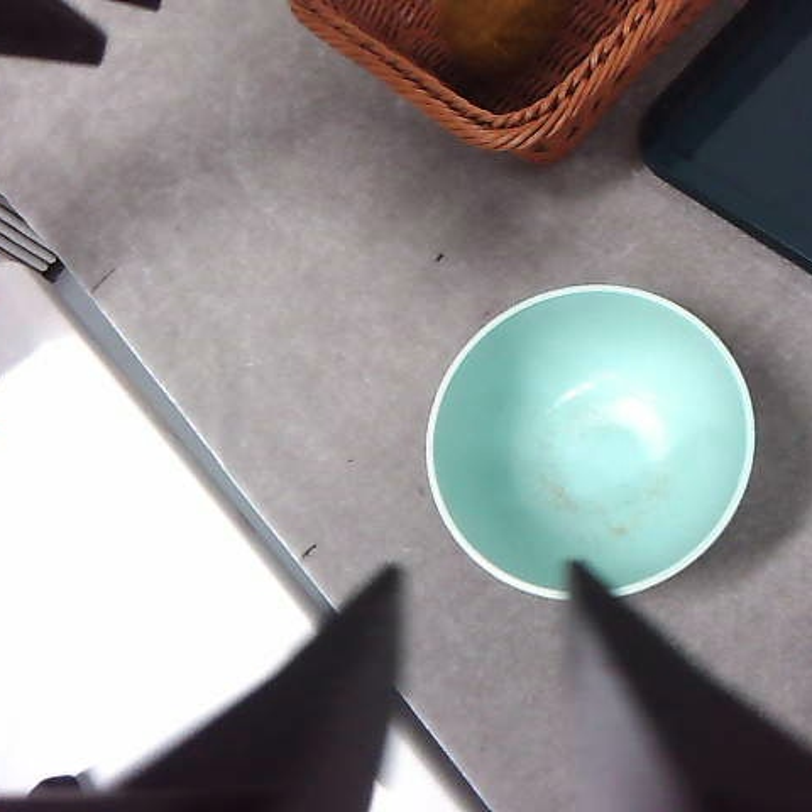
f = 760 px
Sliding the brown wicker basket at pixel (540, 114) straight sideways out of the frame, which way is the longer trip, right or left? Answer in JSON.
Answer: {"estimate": "left"}
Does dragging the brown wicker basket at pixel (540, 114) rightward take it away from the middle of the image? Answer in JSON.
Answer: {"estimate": "yes"}
